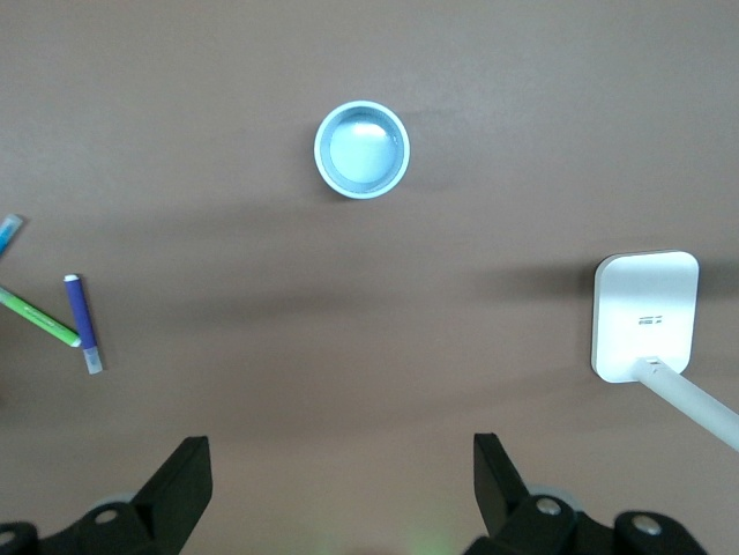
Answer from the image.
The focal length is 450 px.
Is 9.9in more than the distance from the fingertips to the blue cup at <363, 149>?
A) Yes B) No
B
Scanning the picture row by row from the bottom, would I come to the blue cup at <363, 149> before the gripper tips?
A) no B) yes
A
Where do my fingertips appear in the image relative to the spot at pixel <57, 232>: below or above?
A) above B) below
B
